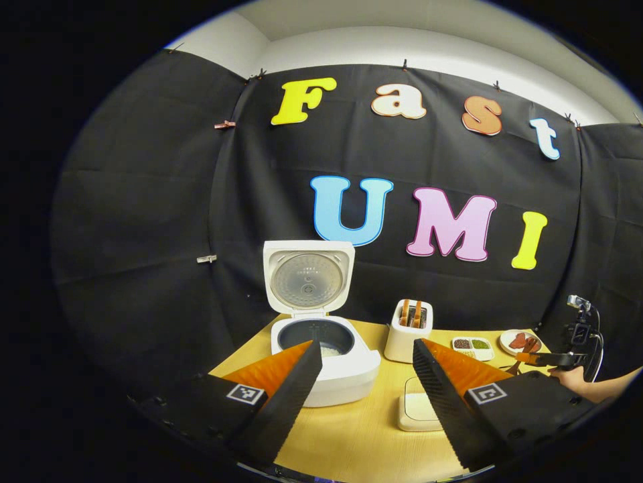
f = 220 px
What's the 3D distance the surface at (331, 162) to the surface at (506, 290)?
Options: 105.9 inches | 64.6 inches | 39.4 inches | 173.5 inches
39.4 inches
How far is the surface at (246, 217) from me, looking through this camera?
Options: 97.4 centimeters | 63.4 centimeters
97.4 centimeters
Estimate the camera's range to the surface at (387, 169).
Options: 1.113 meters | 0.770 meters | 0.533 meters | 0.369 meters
0.770 meters
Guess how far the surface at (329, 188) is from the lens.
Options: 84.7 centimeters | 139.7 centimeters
84.7 centimeters
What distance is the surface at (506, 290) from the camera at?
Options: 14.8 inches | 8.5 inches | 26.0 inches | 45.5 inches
26.0 inches
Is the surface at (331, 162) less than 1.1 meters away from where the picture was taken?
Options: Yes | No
Yes
